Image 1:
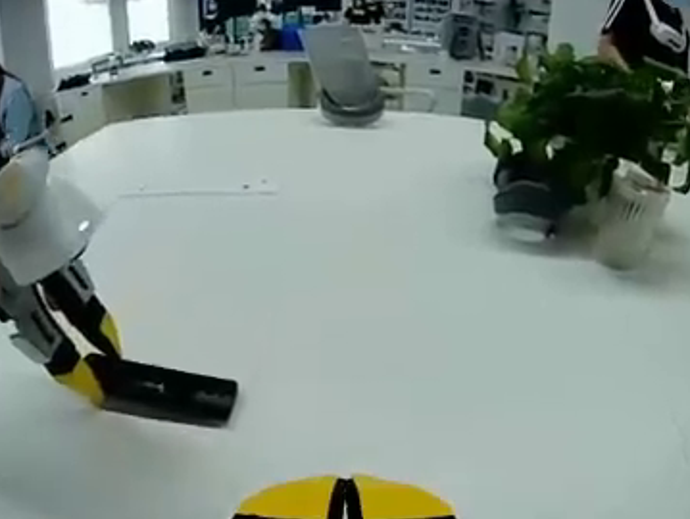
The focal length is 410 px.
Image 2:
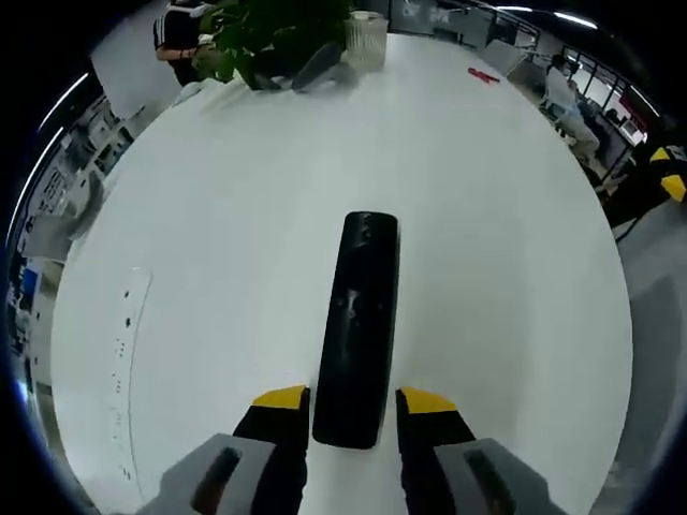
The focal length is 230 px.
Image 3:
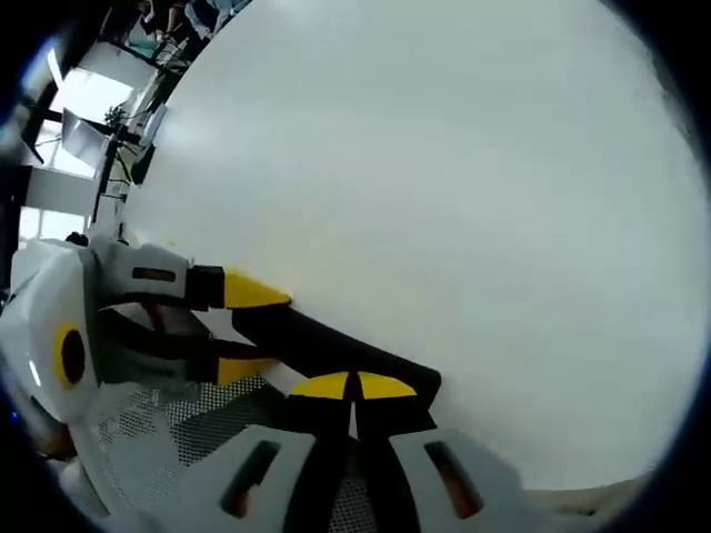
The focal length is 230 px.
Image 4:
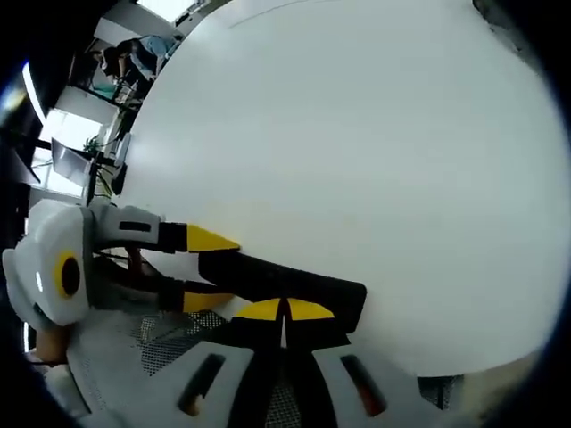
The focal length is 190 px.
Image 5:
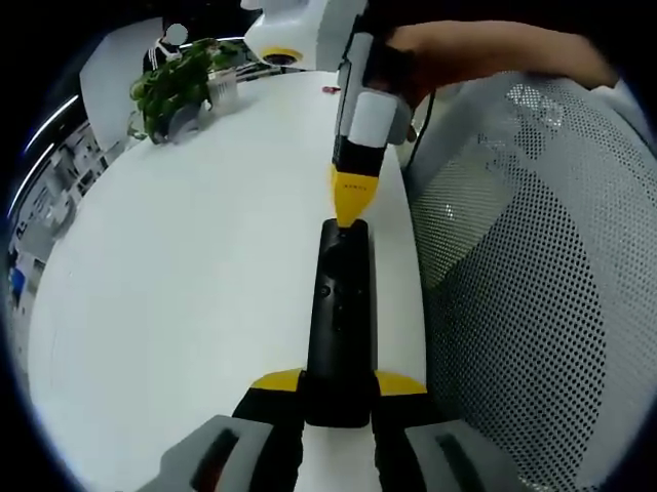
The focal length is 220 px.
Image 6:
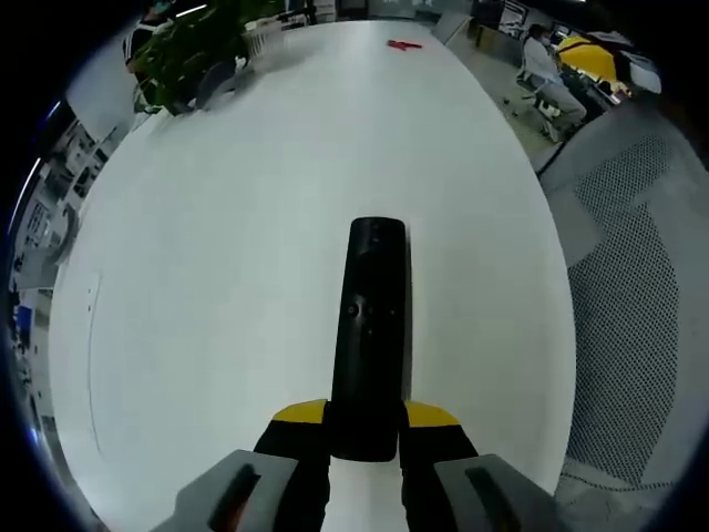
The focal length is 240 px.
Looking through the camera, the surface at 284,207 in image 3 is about 0.166 metres away.
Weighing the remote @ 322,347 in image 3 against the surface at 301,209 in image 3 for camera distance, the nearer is the remote @ 322,347 in image 3.
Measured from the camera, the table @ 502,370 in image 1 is 0.339 metres away.
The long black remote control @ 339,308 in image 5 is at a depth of 0.128 metres.
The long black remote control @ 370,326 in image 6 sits 0.122 metres from the camera.
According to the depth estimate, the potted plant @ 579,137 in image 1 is 0.489 metres from the camera.
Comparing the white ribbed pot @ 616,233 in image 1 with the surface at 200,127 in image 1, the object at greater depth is the surface at 200,127 in image 1.
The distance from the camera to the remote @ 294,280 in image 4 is 0.130 metres.
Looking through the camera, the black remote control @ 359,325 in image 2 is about 0.127 metres away.
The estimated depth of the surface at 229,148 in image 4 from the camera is 0.192 metres.
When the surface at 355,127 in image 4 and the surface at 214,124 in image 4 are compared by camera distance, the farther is the surface at 214,124 in image 4.
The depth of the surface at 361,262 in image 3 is 0.142 metres.
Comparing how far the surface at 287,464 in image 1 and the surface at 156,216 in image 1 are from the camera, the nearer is the surface at 287,464 in image 1.
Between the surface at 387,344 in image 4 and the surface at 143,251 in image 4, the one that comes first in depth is the surface at 387,344 in image 4.
